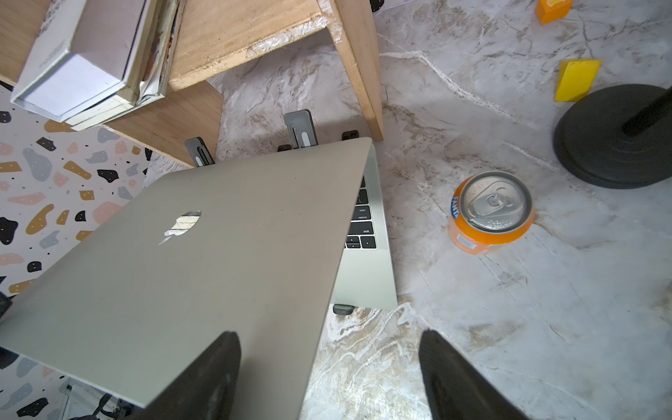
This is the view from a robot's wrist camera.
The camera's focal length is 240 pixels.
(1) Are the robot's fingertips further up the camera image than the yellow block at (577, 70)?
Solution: No
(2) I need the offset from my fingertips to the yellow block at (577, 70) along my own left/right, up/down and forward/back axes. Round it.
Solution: Right: 30cm, up: 10cm, forward: 26cm
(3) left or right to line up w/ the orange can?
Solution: Right
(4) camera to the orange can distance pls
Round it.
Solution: Around 21cm
